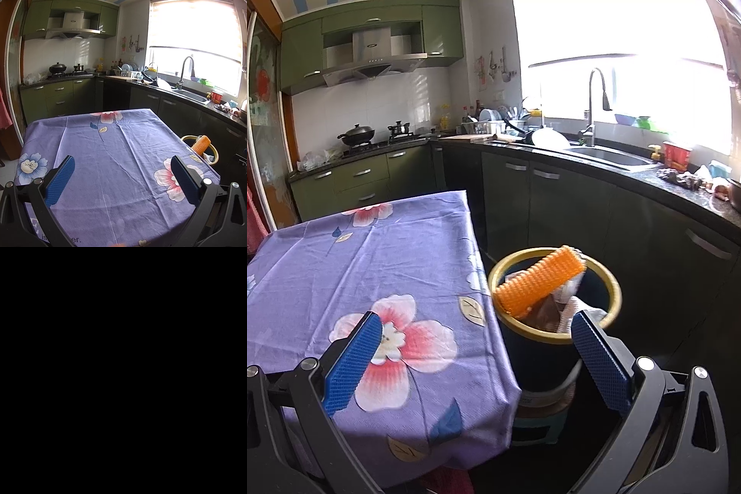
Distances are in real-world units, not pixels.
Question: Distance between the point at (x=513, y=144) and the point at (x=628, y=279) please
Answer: 30.1 inches

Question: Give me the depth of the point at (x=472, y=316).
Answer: 10.7 inches

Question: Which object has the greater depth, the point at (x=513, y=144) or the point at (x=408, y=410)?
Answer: the point at (x=513, y=144)

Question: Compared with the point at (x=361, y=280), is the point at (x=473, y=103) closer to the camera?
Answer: no

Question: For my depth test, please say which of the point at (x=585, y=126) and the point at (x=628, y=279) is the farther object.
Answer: the point at (x=585, y=126)

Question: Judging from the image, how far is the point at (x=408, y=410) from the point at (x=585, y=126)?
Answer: 57.7 inches

